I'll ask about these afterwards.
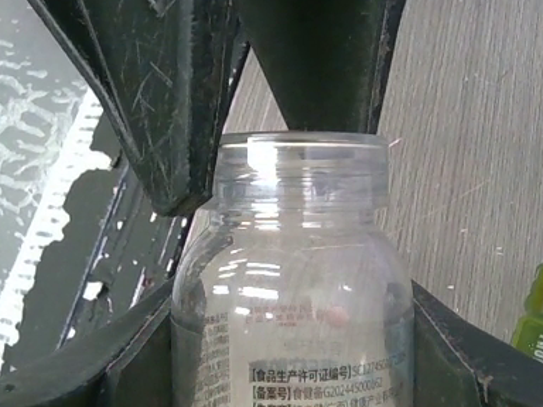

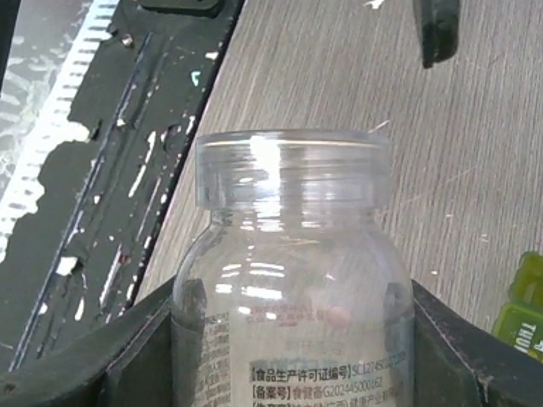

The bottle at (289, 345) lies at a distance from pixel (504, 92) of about 29.0 centimeters.
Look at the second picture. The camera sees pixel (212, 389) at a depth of 9.9 centimeters.
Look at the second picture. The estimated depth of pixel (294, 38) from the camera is 39.3 centimeters.
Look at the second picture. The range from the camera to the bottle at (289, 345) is 9.4 centimeters.
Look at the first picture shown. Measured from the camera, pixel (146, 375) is 10.0 centimeters away.
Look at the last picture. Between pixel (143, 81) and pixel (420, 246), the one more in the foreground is pixel (420, 246).
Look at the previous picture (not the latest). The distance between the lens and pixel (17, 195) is 43.5 centimeters.
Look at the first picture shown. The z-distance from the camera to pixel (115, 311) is 36.7 centimeters.
